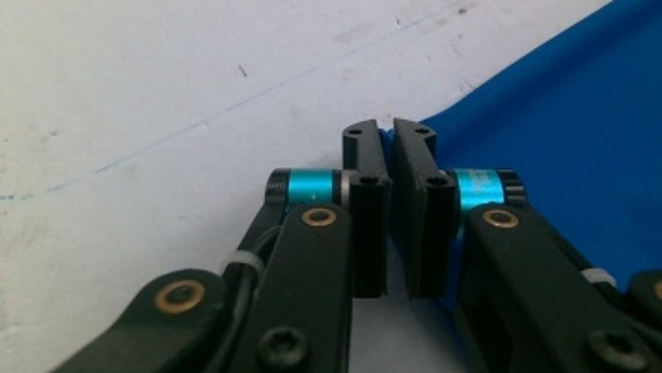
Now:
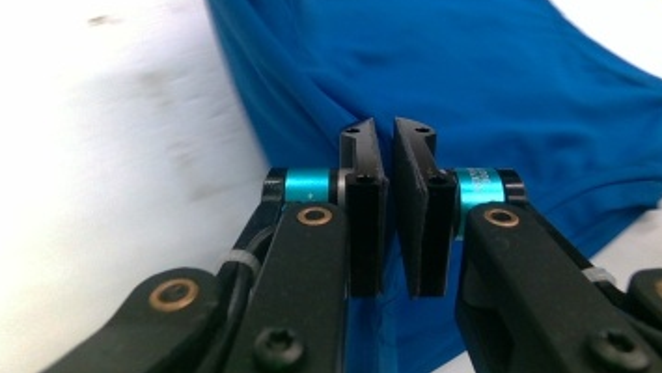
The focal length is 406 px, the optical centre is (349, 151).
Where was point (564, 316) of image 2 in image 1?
on the gripper
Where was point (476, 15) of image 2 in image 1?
out of view
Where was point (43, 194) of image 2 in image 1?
out of view
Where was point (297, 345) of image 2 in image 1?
on the gripper
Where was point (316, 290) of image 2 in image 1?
on the gripper
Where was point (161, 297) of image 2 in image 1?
on the gripper
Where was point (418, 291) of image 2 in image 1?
on the gripper
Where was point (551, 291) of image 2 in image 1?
on the gripper
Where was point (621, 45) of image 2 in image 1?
out of view
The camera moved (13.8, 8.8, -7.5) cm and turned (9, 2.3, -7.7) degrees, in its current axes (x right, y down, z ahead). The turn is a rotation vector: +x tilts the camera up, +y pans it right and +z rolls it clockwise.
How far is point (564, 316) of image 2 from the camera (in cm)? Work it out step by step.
Match in image 1: it moves with the camera, so can't triangulate
Depth by eye ≈ 5.2 cm
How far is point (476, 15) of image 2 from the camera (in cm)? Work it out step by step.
Match in image 1: out of view, so can't triangulate
Depth by eye ≈ 28.9 cm
